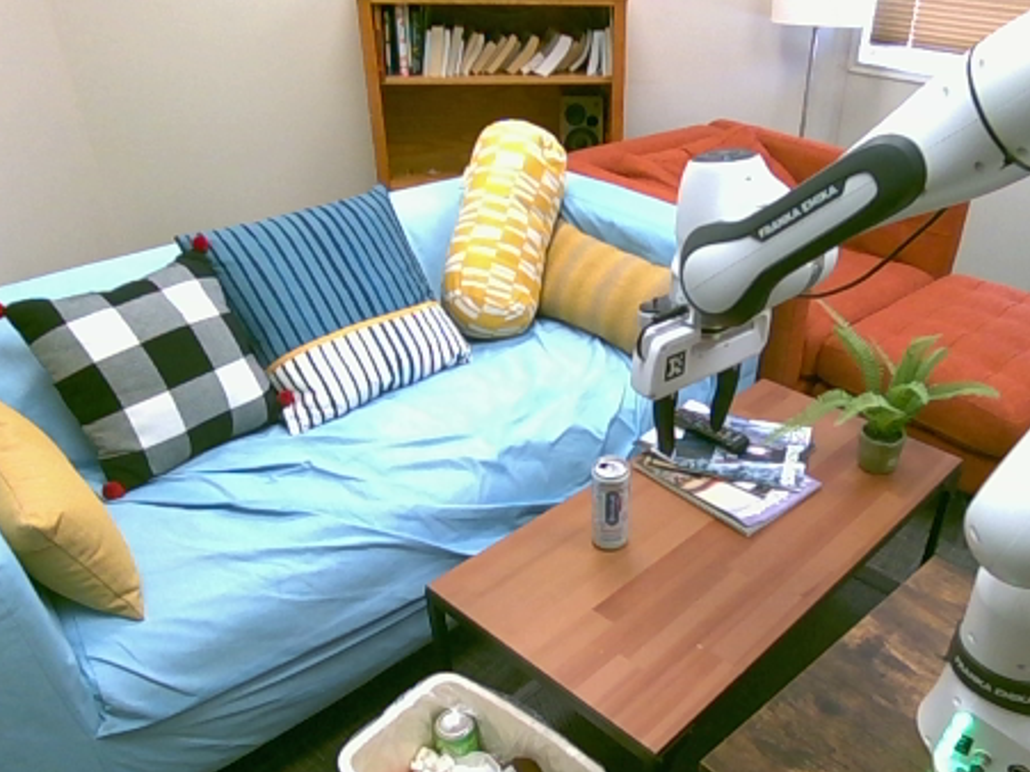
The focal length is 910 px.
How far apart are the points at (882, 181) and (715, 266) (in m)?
0.167
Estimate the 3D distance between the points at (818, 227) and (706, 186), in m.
0.182
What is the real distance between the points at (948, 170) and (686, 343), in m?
0.354
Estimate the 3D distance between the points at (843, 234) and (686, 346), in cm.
28.0
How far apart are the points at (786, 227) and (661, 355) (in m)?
0.237
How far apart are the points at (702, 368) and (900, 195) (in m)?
0.359
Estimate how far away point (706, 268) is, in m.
0.838
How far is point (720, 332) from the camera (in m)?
1.015
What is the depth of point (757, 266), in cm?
81.3
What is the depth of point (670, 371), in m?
1.007
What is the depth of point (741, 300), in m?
0.835
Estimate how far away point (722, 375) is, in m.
1.106
